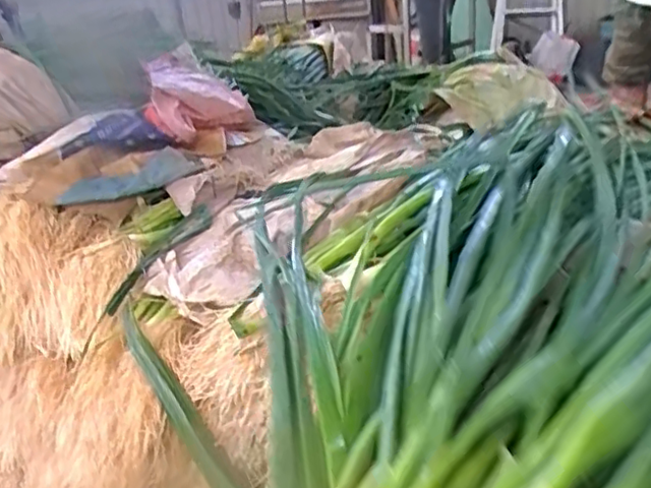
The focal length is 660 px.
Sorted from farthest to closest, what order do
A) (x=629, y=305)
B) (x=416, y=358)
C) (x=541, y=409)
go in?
1. (x=629, y=305)
2. (x=416, y=358)
3. (x=541, y=409)

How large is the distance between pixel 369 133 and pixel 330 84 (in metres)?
0.54

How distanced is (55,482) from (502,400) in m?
0.68

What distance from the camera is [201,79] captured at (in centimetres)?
105.4

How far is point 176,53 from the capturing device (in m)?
1.04

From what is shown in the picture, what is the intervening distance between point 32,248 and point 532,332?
0.63 m

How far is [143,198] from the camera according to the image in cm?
88.0

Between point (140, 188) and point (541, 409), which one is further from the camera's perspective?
point (140, 188)

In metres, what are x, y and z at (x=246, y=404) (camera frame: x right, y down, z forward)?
(-0.067, 0.136, 0.555)

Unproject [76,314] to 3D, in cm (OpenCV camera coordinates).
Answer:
(-28.9, 8.2, 74.6)

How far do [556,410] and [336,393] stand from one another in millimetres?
127

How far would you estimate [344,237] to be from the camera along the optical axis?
605mm

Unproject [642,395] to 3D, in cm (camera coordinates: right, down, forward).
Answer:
(16.7, 8.0, 35.8)

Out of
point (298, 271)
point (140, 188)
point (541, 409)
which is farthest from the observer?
point (140, 188)

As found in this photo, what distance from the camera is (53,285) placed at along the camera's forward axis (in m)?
0.77

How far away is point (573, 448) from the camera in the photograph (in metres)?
0.32

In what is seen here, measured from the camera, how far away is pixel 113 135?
89.4cm

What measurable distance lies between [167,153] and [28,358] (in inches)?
13.23

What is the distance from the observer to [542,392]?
1.205 ft

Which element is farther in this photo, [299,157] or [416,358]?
[299,157]

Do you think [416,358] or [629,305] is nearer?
[416,358]

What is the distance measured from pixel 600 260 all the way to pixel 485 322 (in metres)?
0.14

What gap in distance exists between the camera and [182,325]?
679 mm
